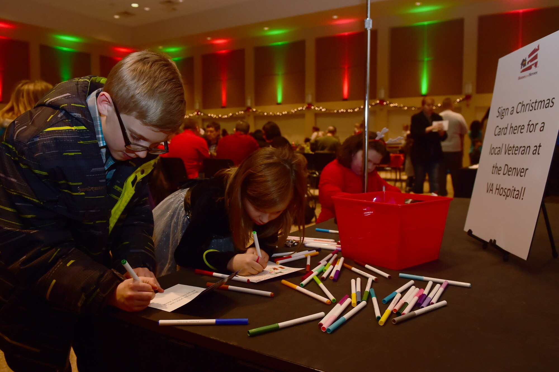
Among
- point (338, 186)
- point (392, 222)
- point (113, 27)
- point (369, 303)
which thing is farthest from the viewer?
point (113, 27)

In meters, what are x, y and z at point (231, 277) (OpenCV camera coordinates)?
(-0.12, 0.23, 0.97)

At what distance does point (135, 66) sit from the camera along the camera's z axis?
95cm

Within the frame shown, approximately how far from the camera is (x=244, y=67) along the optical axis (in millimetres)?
11852

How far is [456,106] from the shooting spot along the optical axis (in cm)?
932

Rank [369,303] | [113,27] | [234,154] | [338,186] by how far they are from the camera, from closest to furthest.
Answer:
[369,303] < [338,186] < [234,154] < [113,27]

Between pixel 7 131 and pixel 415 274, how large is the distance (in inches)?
43.3

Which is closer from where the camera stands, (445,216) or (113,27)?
(445,216)

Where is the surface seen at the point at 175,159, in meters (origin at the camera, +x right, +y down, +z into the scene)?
(-1.03, -0.26, 3.86)

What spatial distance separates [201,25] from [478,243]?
34.2ft

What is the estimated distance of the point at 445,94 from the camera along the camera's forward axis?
9492 mm

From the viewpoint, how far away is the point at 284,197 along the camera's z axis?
1278mm

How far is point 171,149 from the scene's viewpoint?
457 centimetres

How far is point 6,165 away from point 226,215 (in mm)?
666

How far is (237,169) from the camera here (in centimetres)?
136

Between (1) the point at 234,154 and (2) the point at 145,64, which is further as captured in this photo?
(1) the point at 234,154

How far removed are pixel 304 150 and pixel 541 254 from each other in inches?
270

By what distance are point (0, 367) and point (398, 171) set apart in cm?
882

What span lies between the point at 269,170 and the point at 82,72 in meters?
12.2

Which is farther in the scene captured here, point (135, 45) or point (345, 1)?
point (135, 45)

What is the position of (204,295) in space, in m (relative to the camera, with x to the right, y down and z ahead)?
(-0.18, 0.26, 0.92)

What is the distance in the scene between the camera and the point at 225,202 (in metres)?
1.35

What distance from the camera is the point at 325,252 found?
1340mm
